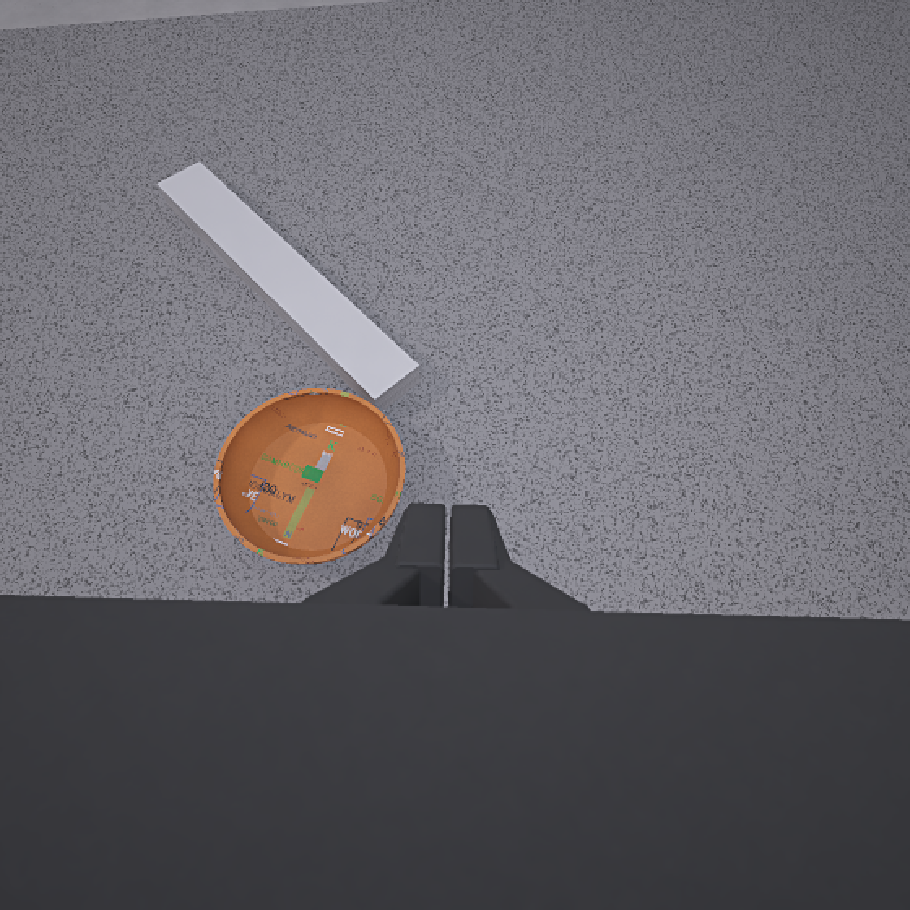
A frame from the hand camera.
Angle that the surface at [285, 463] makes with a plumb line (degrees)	90 deg
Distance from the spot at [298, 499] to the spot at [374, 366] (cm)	8 centimetres
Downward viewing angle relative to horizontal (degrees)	66 deg
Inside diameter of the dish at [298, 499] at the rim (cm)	8 centimetres
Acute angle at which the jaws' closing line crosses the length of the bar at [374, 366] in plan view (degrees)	45 deg
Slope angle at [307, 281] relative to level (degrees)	0 deg
